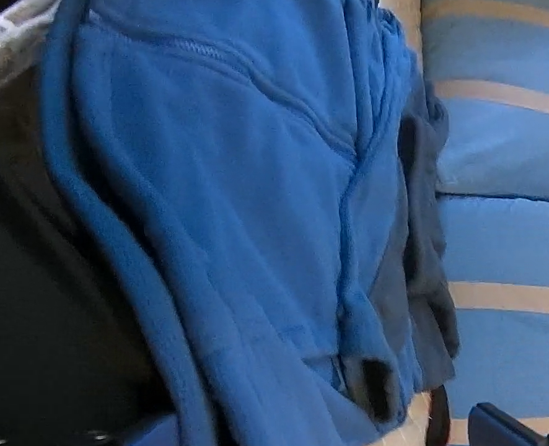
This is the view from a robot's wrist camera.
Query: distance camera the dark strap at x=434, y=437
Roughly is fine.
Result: Approx. 0.62 m
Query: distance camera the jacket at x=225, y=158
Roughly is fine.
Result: Approx. 0.28 m
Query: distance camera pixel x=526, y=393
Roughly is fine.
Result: Approx. 0.61 m
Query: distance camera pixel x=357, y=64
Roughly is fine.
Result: Approx. 0.44 m
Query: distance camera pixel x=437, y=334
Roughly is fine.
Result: Approx. 0.57 m
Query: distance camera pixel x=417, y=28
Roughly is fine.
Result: Approx. 0.85 m
